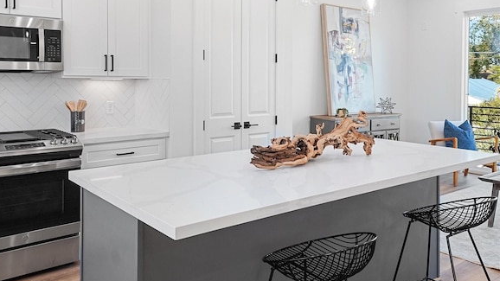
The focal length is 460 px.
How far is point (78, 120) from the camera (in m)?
3.79
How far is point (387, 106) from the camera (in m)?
6.46
